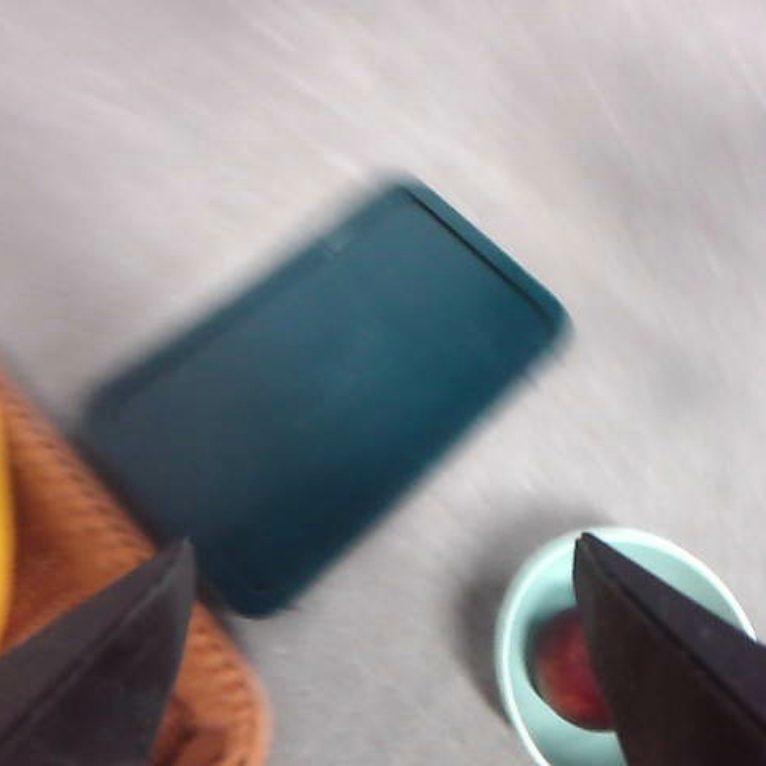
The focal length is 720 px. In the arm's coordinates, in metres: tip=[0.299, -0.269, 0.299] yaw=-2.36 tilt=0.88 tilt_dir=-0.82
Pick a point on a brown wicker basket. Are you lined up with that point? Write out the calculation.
Brown wicker basket: at (78, 541)
Going straight down, the gripper lands at: (372, 721)
Gap right in the image ≈ -0.140 m
Gap up in the image ≈ 0.073 m
Image right, in the arm's axes = (cos(yaw), sin(yaw)) = (cos(-2.36), sin(-2.36)) = (-0.710, -0.704)
Image up, in the arm's axes = (-sin(yaw), cos(yaw)) = (0.704, -0.710)
Move = gap right × image right + gap up × image up = -0.140 × (-0.710, -0.704) + 0.073 × (0.704, -0.710) = (0.151, 0.047) m
Goal = tip + move = (0.299, -0.269) + (0.151, 0.047) = (0.450, -0.222) m
Distance to move = √(0.151² + 0.047²) = 0.158 m
Lined up (within 0.02 m)? 0.158 ≥ 0.02, so no
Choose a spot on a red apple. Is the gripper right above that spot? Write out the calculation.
Red apple: at (560, 663)
Going straight down, the gripper lands at: (372, 721)
Gap right in the image ≈ 0.085 m
Gap up in the image ≈ 0.020 m
Image right, in the arm's axes = (cos(yaw), sin(yaw)) = (cos(-2.36), sin(-2.36)) = (-0.710, -0.704)
Image up, in the arm's axes = (-sin(yaw), cos(yaw)) = (0.704, -0.710)
Move = gap right × image right + gap up × image up = 0.085 × (-0.710, -0.704) + 0.020 × (0.704, -0.710) = (-0.046, -0.074) m
Goal = tip + move = (0.299, -0.269) + (-0.046, -0.074) = (0.253, -0.343) m
Distance to move = √((-0.046)² + (-0.074)²) = 0.087 m
Lined up (within 0.02 m)? 0.087 ≥ 0.02, so no
